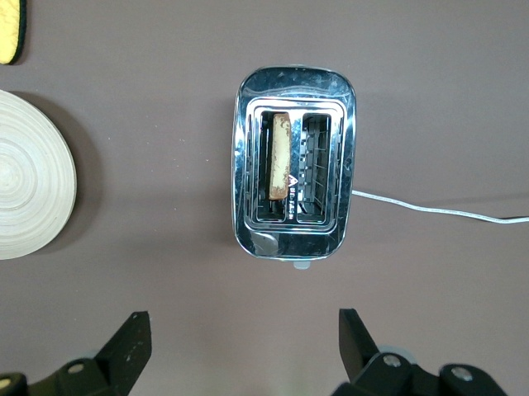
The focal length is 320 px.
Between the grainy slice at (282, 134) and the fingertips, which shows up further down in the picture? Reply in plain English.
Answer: In the picture, the fingertips appear further down.
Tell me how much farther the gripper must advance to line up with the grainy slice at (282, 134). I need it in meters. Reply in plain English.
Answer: The along-axis distance from the fingertips to the grainy slice at (282, 134) works out to 0.244 meters.
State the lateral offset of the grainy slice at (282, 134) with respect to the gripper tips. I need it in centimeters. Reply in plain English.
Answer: Laterally, the grainy slice at (282, 134) lies away from the gripper tips by 3.3 centimeters to the right.
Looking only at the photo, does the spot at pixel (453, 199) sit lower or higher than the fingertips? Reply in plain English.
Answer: In the photo, the spot at pixel (453, 199) appears higher than the fingertips.
